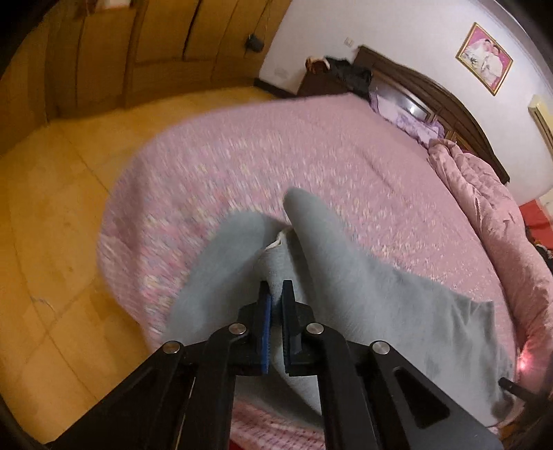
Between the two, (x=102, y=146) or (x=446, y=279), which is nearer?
(x=446, y=279)

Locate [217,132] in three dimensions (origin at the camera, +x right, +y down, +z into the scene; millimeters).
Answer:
(-75, -125, 244)

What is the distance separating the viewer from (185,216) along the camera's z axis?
17.0cm

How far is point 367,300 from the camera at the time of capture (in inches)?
4.54

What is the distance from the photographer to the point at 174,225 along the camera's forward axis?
0.165m

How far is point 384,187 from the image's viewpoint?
0.318 metres

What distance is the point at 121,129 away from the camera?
2.804 feet

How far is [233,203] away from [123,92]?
1.455 metres

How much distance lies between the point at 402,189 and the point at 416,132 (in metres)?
1.552

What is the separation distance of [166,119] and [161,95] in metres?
0.352

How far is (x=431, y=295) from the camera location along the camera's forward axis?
0.596 feet

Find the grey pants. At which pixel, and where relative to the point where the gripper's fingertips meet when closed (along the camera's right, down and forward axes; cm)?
(345, 294), offset (4.0, 0.1, -1.6)

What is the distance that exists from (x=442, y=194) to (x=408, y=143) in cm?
56.4

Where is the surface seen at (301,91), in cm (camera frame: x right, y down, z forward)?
(22.7, -124.1, 160.7)

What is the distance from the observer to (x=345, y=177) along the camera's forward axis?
277mm

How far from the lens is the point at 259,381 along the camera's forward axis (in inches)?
3.87

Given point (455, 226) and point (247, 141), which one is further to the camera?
point (455, 226)

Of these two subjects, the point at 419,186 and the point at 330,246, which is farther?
the point at 419,186
